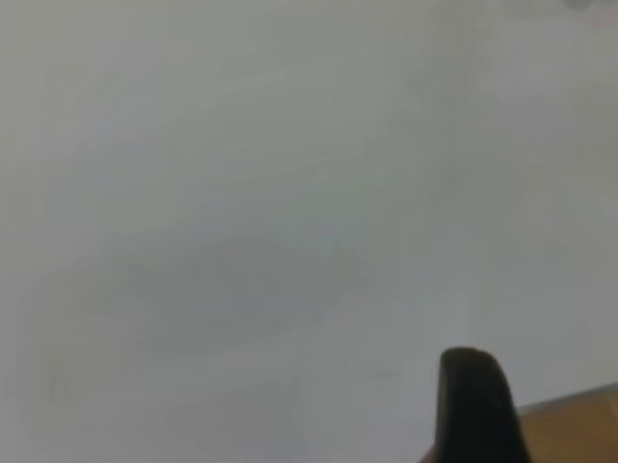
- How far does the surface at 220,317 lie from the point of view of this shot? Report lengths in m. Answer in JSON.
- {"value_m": 0.502}
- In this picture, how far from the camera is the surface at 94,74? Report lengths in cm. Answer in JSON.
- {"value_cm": 57.5}
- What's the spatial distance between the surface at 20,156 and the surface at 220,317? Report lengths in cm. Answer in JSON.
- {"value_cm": 16.9}
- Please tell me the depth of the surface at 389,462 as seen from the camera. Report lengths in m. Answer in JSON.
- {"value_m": 0.095}
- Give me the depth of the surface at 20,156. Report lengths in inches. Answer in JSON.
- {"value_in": 21.7}
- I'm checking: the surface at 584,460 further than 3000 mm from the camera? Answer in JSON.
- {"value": false}
